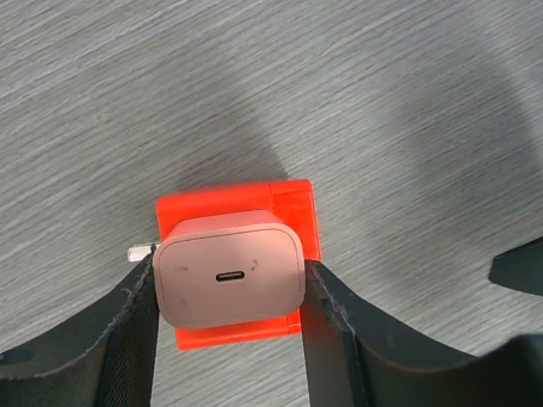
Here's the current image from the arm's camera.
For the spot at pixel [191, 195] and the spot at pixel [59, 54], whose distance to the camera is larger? The spot at pixel [59, 54].
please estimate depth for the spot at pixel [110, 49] 0.220 m.
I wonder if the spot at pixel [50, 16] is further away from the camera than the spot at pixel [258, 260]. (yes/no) Yes.
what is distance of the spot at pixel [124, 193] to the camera 0.225 m.
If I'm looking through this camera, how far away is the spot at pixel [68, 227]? 0.224 m.
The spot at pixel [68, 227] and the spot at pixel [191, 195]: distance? 0.088 m.
